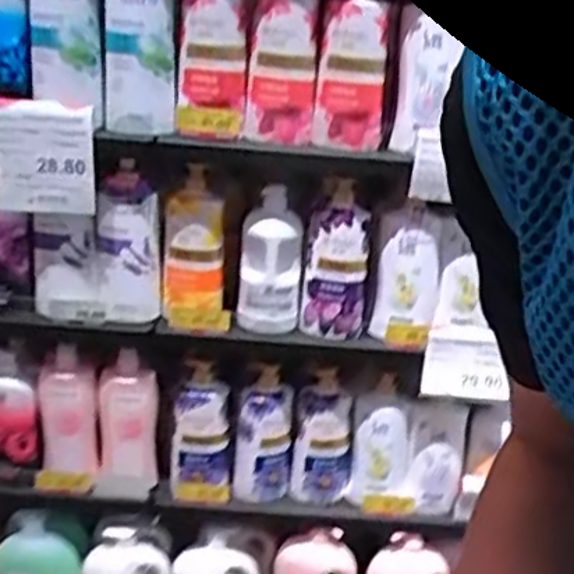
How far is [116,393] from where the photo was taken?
1.39 m

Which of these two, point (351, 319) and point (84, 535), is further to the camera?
point (84, 535)

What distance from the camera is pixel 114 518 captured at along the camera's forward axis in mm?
1467

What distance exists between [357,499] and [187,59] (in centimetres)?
80.5

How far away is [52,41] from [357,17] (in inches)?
16.74

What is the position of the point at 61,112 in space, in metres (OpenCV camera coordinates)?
(-0.321, -0.249, 1.185)

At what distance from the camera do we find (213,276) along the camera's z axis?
1.35 meters

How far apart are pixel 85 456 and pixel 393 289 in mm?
612

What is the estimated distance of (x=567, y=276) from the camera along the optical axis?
308mm

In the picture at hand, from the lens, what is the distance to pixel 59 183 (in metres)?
1.22

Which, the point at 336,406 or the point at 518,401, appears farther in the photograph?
the point at 336,406

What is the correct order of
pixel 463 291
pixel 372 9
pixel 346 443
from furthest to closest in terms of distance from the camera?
pixel 346 443
pixel 463 291
pixel 372 9

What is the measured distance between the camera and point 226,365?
1501 mm

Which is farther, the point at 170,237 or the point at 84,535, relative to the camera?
the point at 84,535

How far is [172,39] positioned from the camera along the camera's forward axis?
1.18m

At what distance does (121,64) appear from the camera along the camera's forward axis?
46.91 inches

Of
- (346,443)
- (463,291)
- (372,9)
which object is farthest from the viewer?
(346,443)

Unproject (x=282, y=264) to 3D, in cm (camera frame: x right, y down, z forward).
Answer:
(-0.8, -3.6, 130.5)

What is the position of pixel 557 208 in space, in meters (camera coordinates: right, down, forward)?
(0.109, -0.032, 0.330)

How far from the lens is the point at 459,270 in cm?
130.2

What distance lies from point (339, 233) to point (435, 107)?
0.755ft

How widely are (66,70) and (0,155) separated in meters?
0.15

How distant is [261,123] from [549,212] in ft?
3.00
